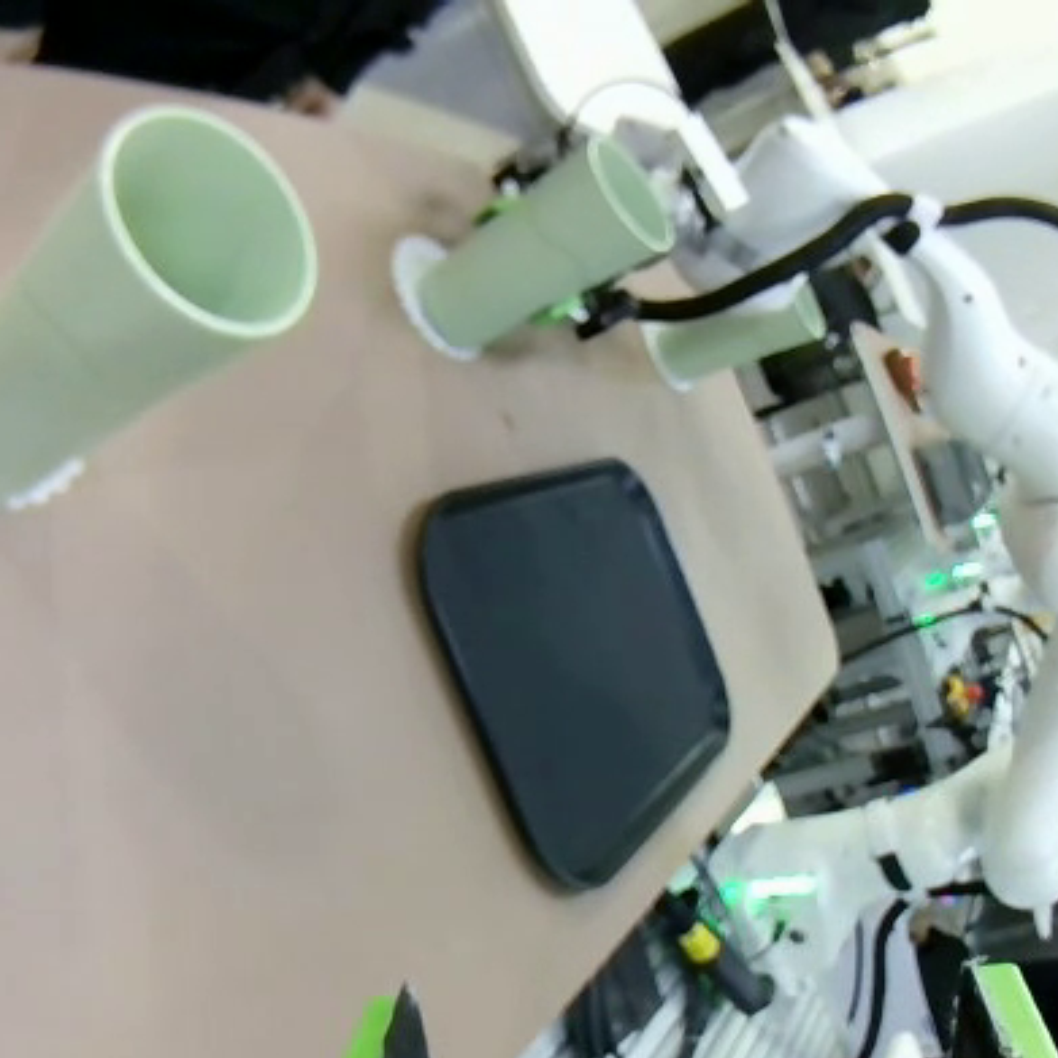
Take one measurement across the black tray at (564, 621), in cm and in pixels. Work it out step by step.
Real size ≈ 26.2 cm
Opposite edges: (512, 482), (649, 832)
Size in the image = sqrt((649 - 512)^2 + (832 - 482)^2) = 376 px
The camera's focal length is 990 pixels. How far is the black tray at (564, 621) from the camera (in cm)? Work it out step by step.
Depth = focal length * real size / size in the image = 990 * 26.2 / 376 = 69.0 cm
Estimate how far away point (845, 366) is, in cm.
294.0
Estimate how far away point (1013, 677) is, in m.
2.702
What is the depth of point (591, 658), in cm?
70.2
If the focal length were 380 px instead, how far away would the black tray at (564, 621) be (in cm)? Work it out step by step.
Depth = focal length * real size / size in the image = 380 * 26.2 / 376 = 26.5 cm
